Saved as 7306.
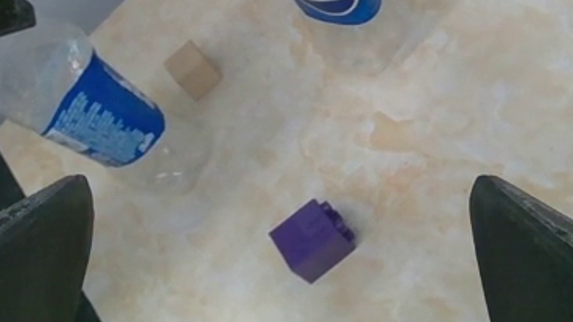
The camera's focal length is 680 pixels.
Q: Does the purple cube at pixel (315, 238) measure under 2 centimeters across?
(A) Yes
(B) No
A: B
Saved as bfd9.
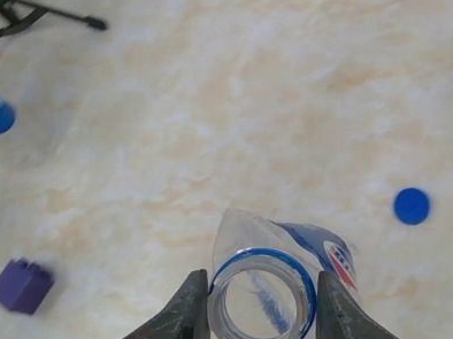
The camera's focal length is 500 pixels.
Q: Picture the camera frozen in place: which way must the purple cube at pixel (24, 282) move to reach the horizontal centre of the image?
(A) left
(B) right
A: B
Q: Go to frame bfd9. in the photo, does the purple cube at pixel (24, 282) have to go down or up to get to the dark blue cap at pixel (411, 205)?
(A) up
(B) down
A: A
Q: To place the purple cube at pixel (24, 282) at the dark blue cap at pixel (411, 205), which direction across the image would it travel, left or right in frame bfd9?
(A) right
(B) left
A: A
